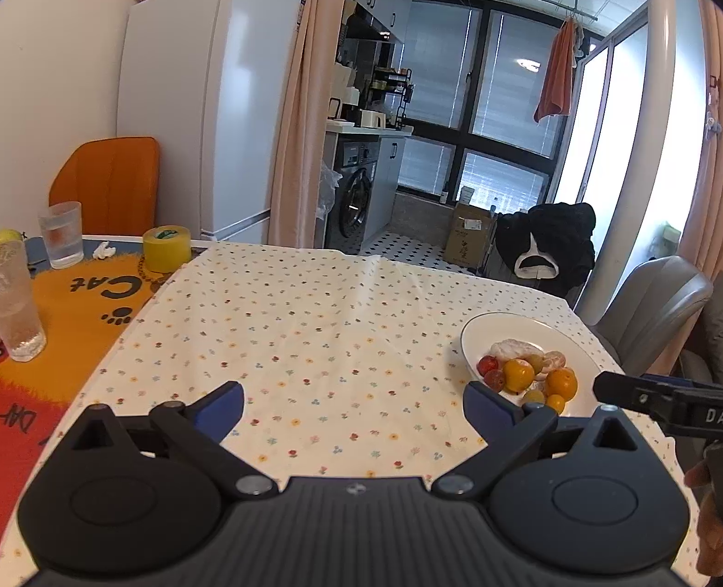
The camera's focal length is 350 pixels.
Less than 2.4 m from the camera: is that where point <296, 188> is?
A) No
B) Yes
B) Yes
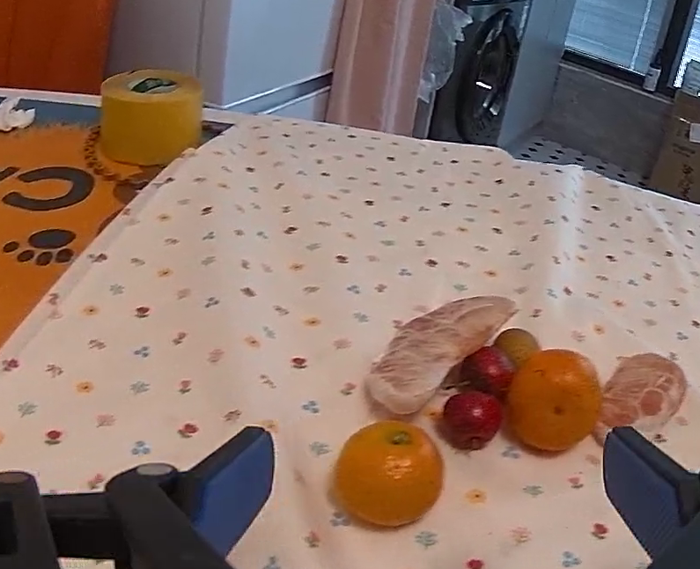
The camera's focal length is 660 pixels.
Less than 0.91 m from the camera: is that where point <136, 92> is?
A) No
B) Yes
B) Yes
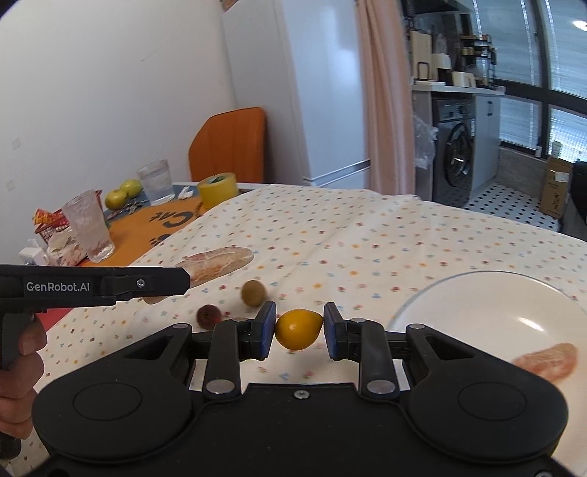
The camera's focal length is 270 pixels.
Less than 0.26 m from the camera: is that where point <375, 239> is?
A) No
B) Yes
A) No
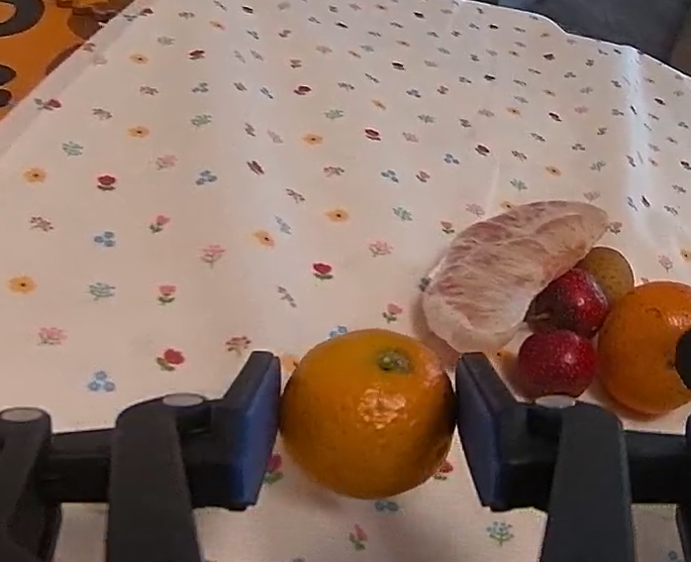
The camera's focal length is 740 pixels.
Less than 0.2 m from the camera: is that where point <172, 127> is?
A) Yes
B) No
B) No
